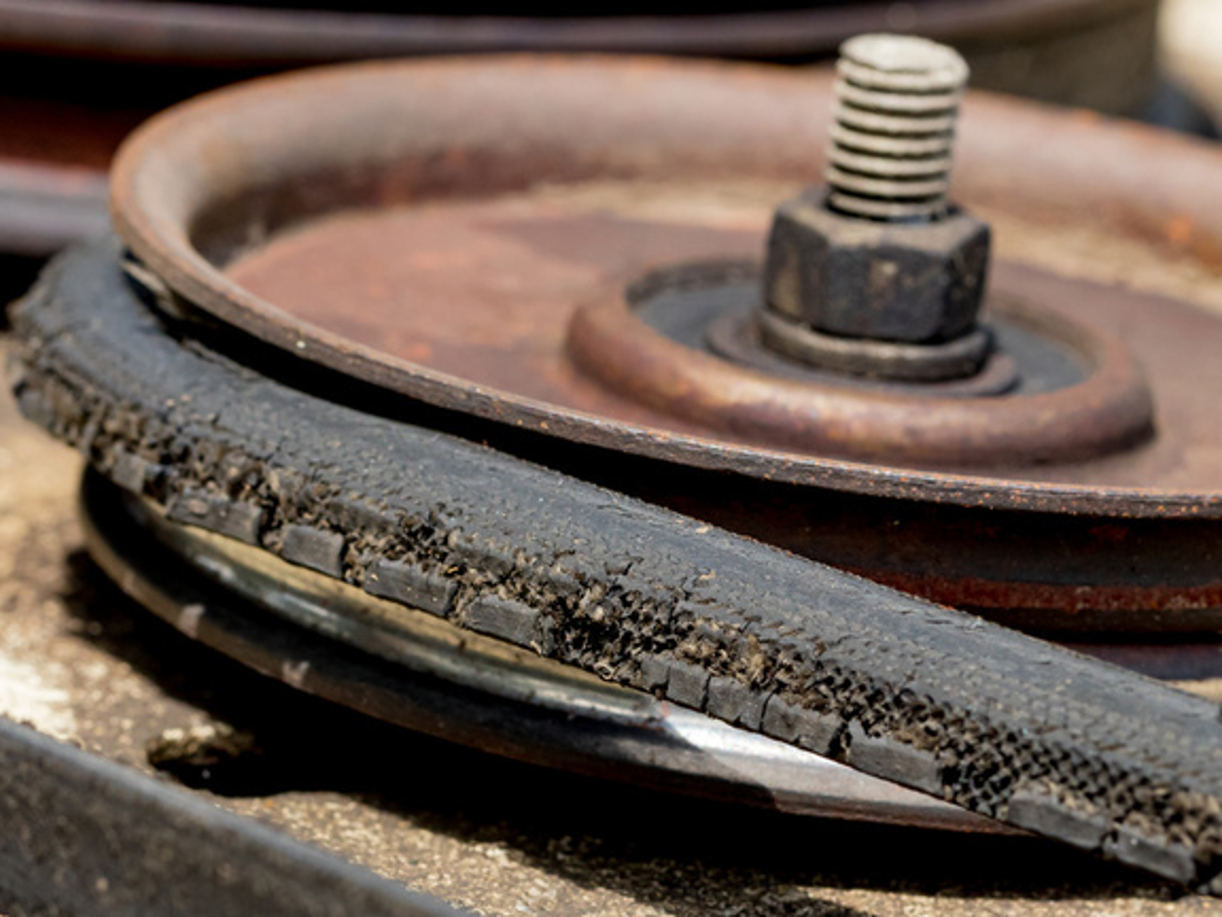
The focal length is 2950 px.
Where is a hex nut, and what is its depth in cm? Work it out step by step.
Pixel: (877, 272)
Edge pixels: (766, 260), (983, 285)
Apparent span = √((983 - 766)² + (285 - 260)²) = 218 px
Real span ≈ 1.6 cm
Distance from the camera = focal length · real span / apparent span = 2950 · 1.6 / 218 = 21.7 cm
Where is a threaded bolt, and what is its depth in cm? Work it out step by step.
Pixel: (894, 126)
Edge pixels: (883, 217), (906, 37)
Apparent span = √((906 - 883)² + (217 - 37)²) = 181 px
Real span ≈ 1.3 cm
Distance from the camera = focal length · real span / apparent span = 2950 · 1.3 / 181 = 21.2 cm
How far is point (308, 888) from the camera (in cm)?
15.2
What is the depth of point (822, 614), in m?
0.171
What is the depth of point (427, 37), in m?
0.268
